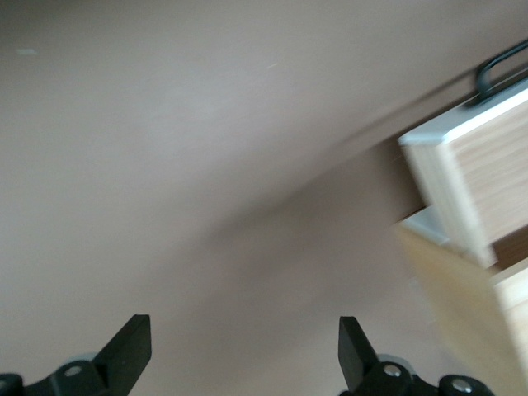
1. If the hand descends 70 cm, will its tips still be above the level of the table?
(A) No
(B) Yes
A
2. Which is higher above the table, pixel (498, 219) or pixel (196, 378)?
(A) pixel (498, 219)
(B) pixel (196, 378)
A
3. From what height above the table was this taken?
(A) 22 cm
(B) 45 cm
B
